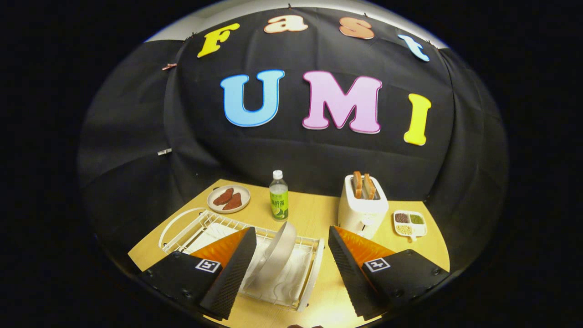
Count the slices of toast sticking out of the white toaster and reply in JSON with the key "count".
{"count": 2}
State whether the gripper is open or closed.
Open
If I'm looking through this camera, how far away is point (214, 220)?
463 millimetres
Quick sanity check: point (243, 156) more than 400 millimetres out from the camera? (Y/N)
Y
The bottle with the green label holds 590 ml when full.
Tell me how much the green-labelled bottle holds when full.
The green-labelled bottle holds 590 ml when full.
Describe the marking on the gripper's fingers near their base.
Black and white square tags
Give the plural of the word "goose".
Geese
